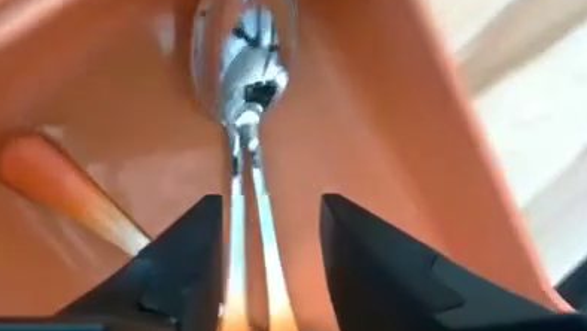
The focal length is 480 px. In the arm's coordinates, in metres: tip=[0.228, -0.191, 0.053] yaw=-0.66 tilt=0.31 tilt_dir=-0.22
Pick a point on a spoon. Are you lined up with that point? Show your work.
Spoon: at (245, 23)
Spot straight below the gripper: (210, 149)
Error right in the picture: about 0.003 m
Error up in the picture: about 0.043 m
Picture right, in the arm's axes = (cos(yaw), sin(yaw)) = (cos(-0.66), sin(-0.66)) = (0.790, -0.613)
Picture up, in the arm's axes = (-sin(yaw), cos(yaw)) = (0.613, 0.790)
Move = error right * picture right + error up * picture up = 0.003 * (0.790, -0.613) + 0.043 * (0.613, 0.790) = (0.029, 0.032) m
New position = tip + move = (0.228, -0.191) + (0.029, 0.032) = (0.257, -0.159) m
Length of the move = sqrt(0.029^2 + 0.032^2) = 0.043 m
Lined up (within 0.02 m)? 0.043 >= 0.02, so no
